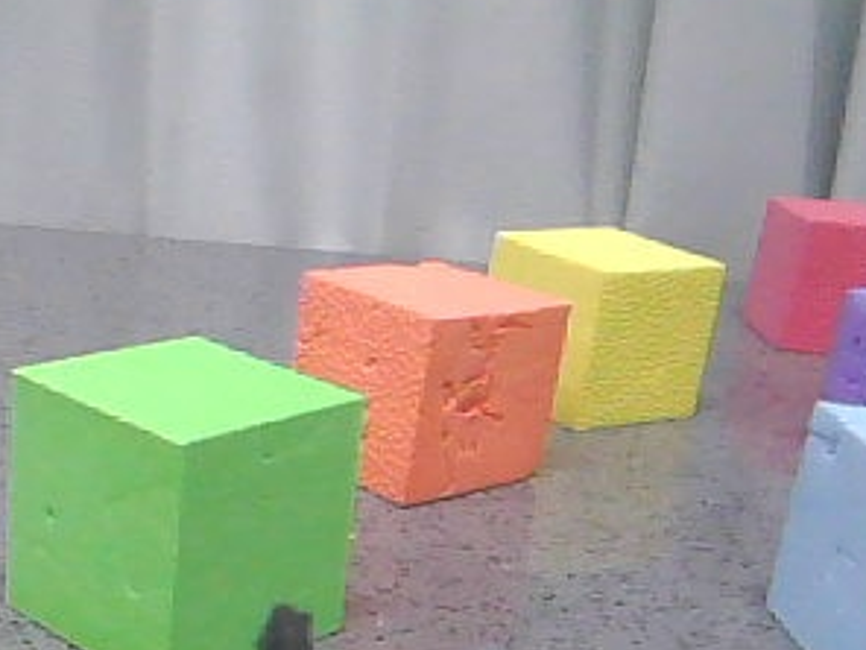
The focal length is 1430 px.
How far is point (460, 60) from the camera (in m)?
0.749
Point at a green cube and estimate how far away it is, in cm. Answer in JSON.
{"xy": [179, 510], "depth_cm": 30.4}
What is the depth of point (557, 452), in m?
0.502
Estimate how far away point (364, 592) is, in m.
0.383
